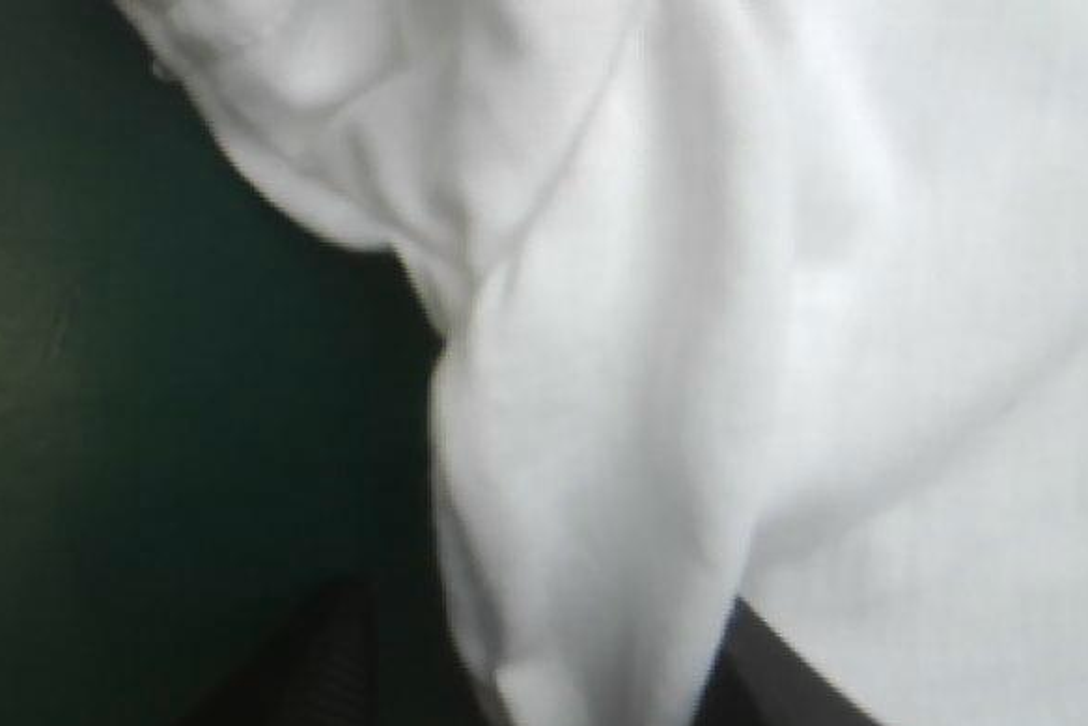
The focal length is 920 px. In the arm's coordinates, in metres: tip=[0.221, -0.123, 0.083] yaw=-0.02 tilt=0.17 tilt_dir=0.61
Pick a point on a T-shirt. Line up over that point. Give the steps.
T-shirt: pixel (827, 280)
Going straight down, the gripper lands at: (534, 643)
Gap right in the image ≈ 0.035 m
Gap up in the image ≈ 0.046 m
Image right, in the arm's axes = (cos(yaw), sin(yaw)) = (cos(-0.02), sin(-0.02)) = (1.000, -0.020)
Image up, in the arm's axes = (-sin(yaw), cos(yaw)) = (0.020, 1.000)
Move = gap right × image right + gap up × image up = 0.035 × (1.000, -0.020) + 0.046 × (0.020, 1.000) = (0.036, 0.045) m
Target = tip + move = (0.221, -0.123) + (0.036, 0.045) = (0.257, -0.078) m
Length of the move = √(0.036² + 0.045²) = 0.058 m
Lined up before moving (within 0.02 m)? 0.058 ≥ 0.02, so no
